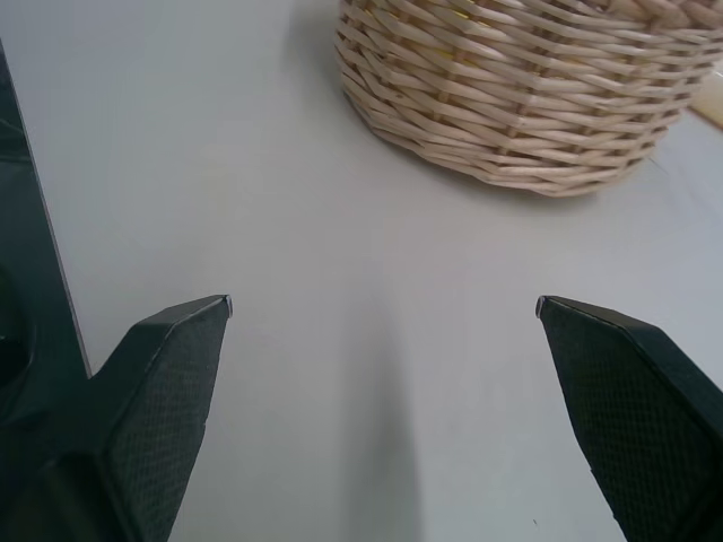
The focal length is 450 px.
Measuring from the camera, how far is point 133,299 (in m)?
0.15

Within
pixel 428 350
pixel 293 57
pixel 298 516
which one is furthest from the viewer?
pixel 293 57

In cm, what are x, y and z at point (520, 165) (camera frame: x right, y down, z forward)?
(8.2, -4.9, 21.9)

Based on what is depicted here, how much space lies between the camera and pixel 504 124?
0.668ft

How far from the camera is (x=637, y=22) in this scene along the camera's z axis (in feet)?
0.56

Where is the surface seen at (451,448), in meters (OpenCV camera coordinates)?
(0.032, 0.060, 0.144)

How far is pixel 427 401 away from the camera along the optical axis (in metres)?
0.15

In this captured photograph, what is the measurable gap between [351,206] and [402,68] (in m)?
0.07

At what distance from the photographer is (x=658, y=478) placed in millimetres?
63

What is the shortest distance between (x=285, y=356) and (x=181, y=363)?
76 millimetres

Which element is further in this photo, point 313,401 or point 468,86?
point 468,86

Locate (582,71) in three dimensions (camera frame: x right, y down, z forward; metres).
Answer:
(0.095, -0.080, 0.184)

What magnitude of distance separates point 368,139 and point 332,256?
3.35 inches

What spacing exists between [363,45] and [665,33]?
0.435 feet

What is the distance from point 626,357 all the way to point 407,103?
0.17 m

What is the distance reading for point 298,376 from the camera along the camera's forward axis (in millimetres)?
146

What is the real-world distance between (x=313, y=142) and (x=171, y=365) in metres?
0.17

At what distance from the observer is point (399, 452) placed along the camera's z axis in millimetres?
139

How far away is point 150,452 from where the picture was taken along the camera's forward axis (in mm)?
63

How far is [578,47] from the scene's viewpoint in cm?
17.6

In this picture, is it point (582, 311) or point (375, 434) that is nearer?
point (582, 311)

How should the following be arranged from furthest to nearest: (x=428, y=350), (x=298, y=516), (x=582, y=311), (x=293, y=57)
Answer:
(x=293, y=57)
(x=428, y=350)
(x=298, y=516)
(x=582, y=311)

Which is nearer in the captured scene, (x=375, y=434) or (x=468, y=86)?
(x=375, y=434)
